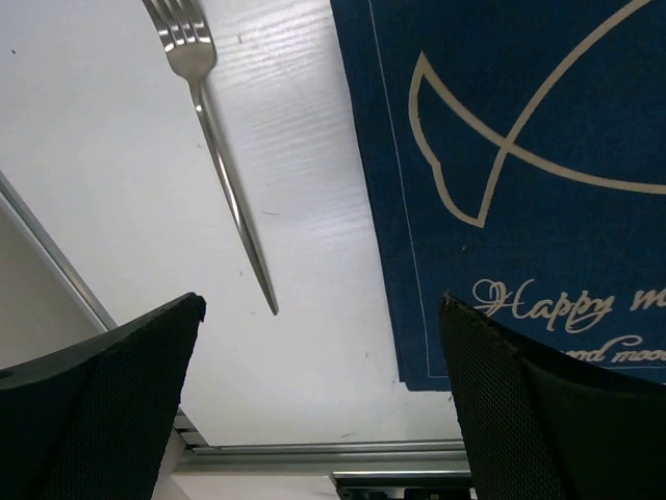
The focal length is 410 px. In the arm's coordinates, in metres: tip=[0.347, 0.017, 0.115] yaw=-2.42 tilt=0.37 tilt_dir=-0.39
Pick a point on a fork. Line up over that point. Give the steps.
Fork: at (179, 21)
Spot straight below the gripper: (354, 189)
Offset right in the image ≈ -0.090 m
Offset up in the image ≈ 0.086 m
Image right, in the arm's axes = (cos(yaw), sin(yaw)) = (cos(-2.42), sin(-2.42)) = (-0.751, -0.661)
Image up, in the arm's axes = (-sin(yaw), cos(yaw)) = (0.661, -0.751)
Move = offset right · image right + offset up · image up = -0.090 · (-0.751, -0.661) + 0.086 · (0.661, -0.751) = (0.124, -0.005) m
Goal = tip + move = (0.347, 0.017) + (0.124, -0.005) = (0.471, 0.012) m
Distance to move = √(0.124² + (-0.005)²) = 0.124 m
Already lined up (within 0.02 m)? 0.124 ≥ 0.02, so no
